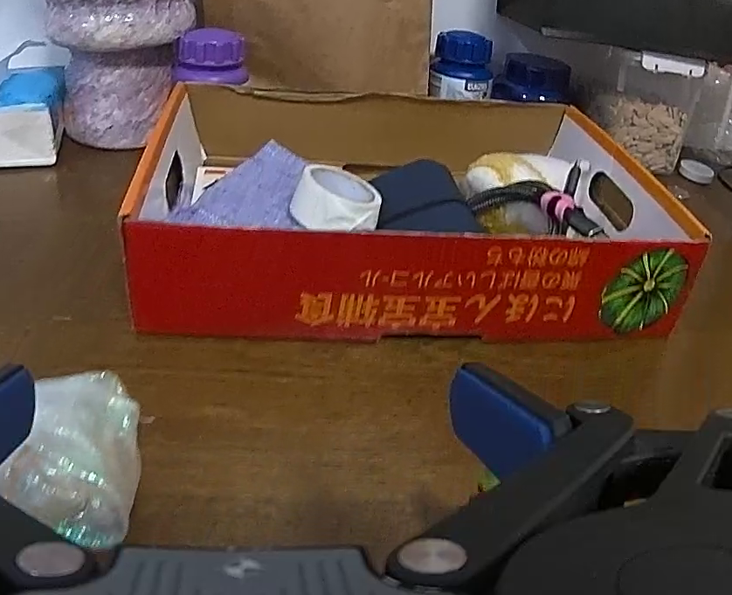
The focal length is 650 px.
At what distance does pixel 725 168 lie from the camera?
65.4 cm

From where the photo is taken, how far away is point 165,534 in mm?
237

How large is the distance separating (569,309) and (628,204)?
12.5 cm

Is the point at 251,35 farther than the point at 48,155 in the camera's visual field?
Yes

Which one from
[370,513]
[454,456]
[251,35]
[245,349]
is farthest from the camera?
[251,35]

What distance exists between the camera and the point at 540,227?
38.6 centimetres

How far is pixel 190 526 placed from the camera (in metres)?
0.242

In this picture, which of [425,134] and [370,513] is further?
[425,134]

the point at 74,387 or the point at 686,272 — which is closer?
the point at 74,387

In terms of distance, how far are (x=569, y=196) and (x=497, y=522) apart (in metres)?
0.334

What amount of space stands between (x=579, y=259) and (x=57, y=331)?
0.281 metres

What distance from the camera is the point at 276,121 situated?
0.499 meters

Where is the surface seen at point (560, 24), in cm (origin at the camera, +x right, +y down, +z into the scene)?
(17.1, -22.0, 49.8)

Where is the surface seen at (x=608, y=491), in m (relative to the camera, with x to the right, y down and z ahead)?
(0.038, 0.030, 0.093)

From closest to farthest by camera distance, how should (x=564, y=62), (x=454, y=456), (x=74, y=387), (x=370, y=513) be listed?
(x=74, y=387) → (x=370, y=513) → (x=454, y=456) → (x=564, y=62)

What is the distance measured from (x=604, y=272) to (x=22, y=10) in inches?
22.73

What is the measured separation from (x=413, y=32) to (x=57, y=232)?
13.38 inches

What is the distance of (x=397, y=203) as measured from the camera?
401mm

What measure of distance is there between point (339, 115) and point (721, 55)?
37.3 centimetres

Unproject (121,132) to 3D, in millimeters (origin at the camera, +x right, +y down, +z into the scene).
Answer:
(-206, -139, 514)

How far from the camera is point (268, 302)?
1.071 feet

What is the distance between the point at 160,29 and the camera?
467 mm

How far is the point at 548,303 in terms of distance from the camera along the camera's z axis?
34.9cm
